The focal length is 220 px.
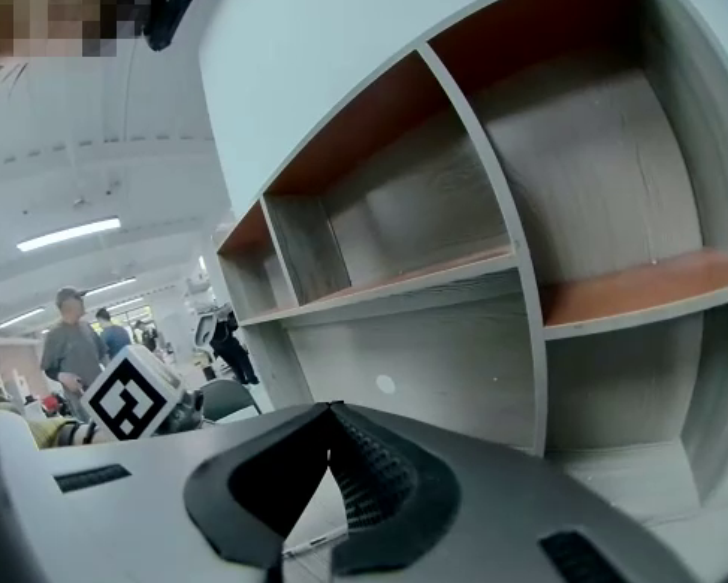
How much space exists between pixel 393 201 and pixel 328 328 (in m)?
0.33

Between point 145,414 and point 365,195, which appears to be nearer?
point 145,414

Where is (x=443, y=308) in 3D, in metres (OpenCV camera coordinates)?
(0.127, 0.027, 0.355)

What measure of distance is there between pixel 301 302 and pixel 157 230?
3.96 m

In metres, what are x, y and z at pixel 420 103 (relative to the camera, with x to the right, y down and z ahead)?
(0.080, -0.239, 0.240)

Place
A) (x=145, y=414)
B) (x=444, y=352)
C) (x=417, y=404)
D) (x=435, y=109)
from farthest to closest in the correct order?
(x=417, y=404), (x=444, y=352), (x=435, y=109), (x=145, y=414)

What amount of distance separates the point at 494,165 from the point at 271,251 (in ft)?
1.89

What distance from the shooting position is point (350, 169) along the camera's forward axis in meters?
0.37

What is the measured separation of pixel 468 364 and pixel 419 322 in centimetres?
10.8

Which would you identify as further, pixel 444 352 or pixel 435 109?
pixel 444 352

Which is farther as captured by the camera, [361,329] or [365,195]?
[361,329]

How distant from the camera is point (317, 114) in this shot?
0.37 m

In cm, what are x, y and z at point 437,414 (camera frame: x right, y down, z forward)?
(15.1, 24.4, 41.5)

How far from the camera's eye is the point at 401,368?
44.1cm

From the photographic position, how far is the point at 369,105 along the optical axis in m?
0.22

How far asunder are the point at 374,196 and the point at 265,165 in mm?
343

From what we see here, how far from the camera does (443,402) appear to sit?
0.40 m

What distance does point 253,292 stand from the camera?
0.60 m

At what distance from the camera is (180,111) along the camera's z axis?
1.21 metres

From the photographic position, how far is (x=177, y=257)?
3232 millimetres

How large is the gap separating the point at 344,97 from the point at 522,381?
0.45 metres

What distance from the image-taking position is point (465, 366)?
35.8cm

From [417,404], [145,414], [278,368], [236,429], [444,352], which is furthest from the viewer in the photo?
[278,368]
